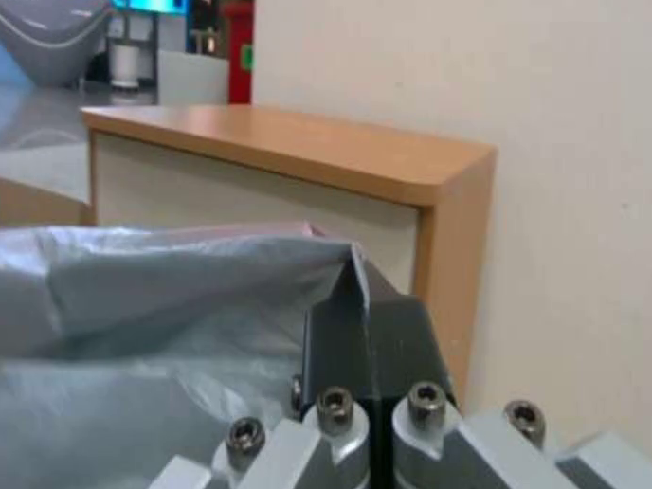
point (637,348) distance to camera: 64.7 centimeters
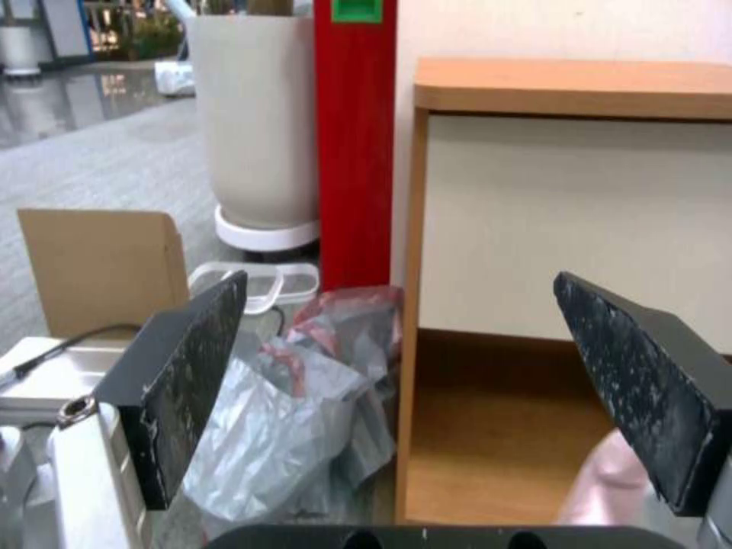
point (176,156) distance to camera: 197.0 centimeters
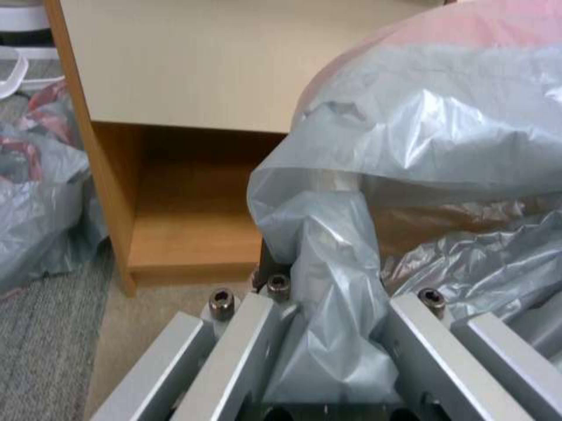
point (60,355) distance to camera: 43.4 centimeters
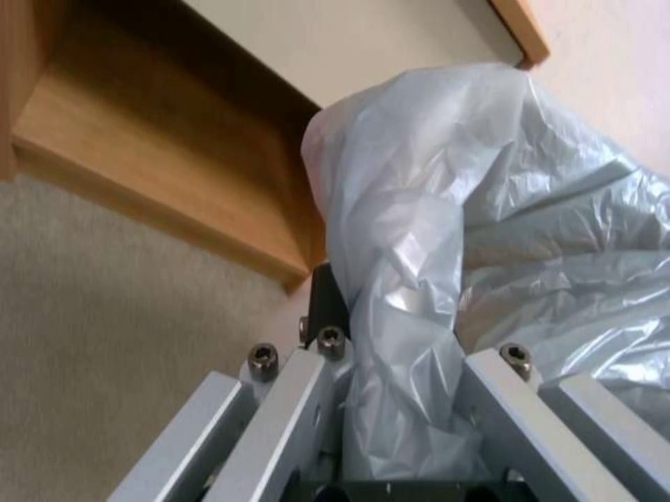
point (38,25) distance to camera: 33.7 centimeters
